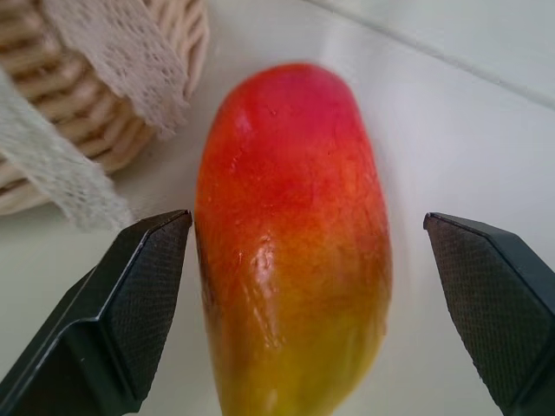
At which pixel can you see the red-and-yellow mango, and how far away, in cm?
(290, 243), 7.8 cm

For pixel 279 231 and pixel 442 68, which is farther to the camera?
pixel 442 68

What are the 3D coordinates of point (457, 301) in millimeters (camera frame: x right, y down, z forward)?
(44, 22, 81)

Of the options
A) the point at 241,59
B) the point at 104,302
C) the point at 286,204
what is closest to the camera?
the point at 104,302

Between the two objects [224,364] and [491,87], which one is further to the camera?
[491,87]

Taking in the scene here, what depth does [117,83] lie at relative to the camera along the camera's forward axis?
0.10 meters

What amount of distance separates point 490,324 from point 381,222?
34mm

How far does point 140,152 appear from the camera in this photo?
0.13 metres

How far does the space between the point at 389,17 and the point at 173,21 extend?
0.12 meters

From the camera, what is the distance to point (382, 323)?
88 mm

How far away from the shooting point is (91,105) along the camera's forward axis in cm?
9.7

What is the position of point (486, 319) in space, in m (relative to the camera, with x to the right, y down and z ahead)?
(0.045, 0.024, 0.072)

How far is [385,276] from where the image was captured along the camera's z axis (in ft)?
0.29

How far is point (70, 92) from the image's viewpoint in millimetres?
92

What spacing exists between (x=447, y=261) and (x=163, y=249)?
0.07 metres

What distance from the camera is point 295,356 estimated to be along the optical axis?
0.07 m

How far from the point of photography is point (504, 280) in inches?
2.62

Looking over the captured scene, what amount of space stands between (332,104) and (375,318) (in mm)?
59
